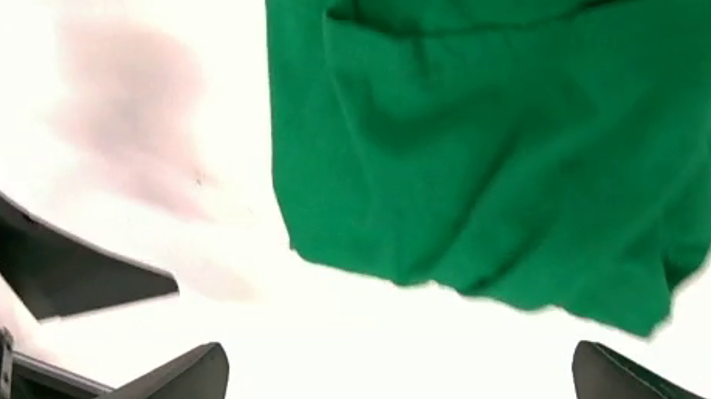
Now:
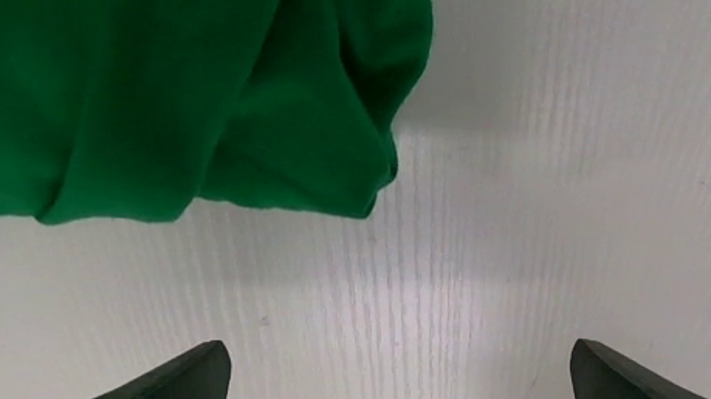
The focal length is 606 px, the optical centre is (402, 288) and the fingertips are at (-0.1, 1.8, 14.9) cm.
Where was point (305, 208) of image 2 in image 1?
[612, 324]
